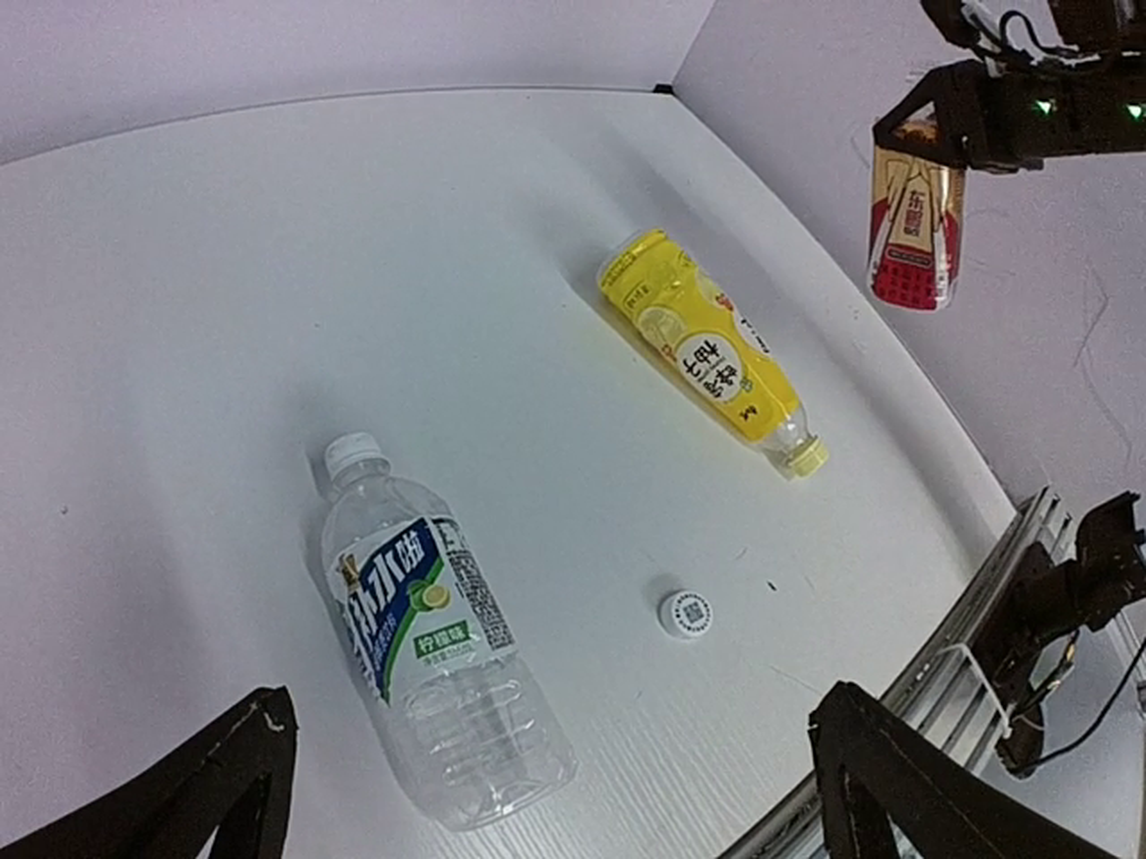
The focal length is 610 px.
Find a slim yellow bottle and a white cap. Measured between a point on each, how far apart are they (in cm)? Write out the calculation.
Slim yellow bottle: at (677, 308), depth ~ 42.0 cm
White cap: at (351, 448), depth ~ 29.9 cm
Gap in the image plane ~ 21.2 cm
Depth gap = 42.0 - 29.9 = 12.1 cm
Distance = sqrt(gap in the image plane**2 + depth gap**2) = sqrt(21.2**2 + 12.1**2) = 24.4 cm
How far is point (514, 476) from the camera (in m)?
0.368
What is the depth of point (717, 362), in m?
0.418
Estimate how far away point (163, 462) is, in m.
0.298
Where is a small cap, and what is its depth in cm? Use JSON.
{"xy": [686, 612], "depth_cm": 34.1}
